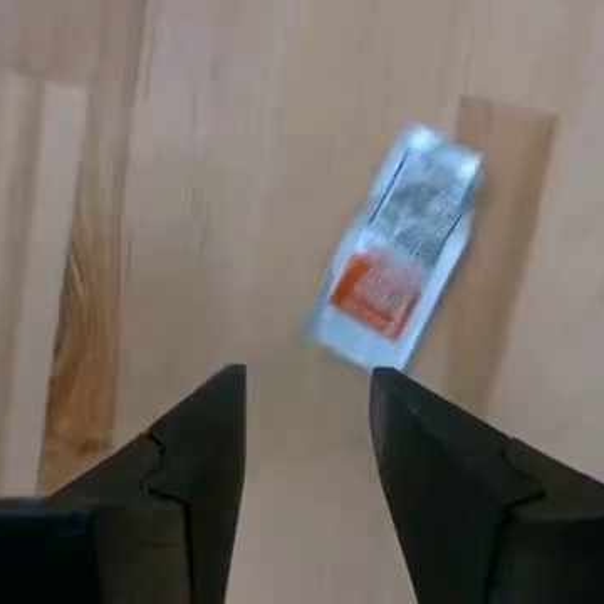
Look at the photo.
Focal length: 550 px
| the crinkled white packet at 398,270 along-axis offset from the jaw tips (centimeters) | 4 |
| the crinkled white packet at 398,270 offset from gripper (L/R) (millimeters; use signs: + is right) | 24 |
